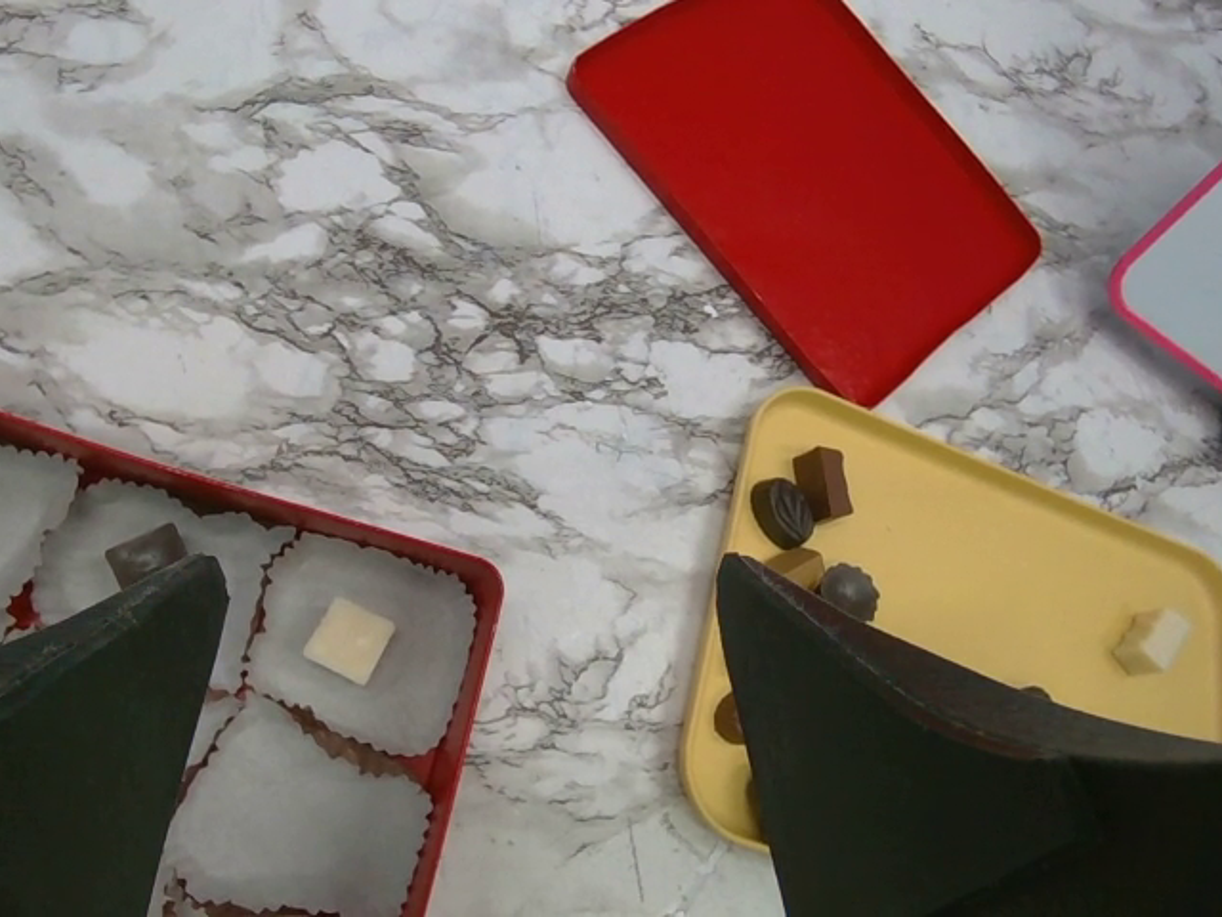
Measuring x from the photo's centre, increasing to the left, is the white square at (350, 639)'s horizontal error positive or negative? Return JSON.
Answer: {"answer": "positive"}
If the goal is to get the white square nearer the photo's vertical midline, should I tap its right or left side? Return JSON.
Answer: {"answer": "left"}
